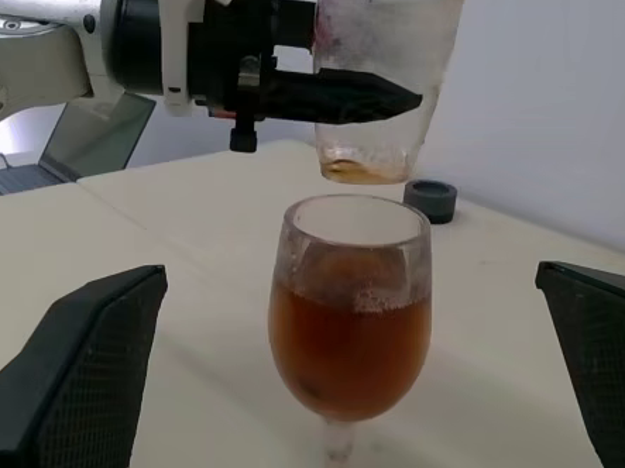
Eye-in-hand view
| camera range to the drink @ column 350, row 341 | 0.21m. |
| deeper object, the small dark cap @ column 428, row 198 vs the spot at column 565, row 324 | The small dark cap @ column 428, row 198. |
| deeper object, the spot at column 394, row 261 vs the spot at column 212, row 393 | The spot at column 212, row 393. |
| the spot at column 123, row 33 depth (from camera) | 0.23m. |
| the spot at column 494, row 186 z distance from camera | 0.69m. |
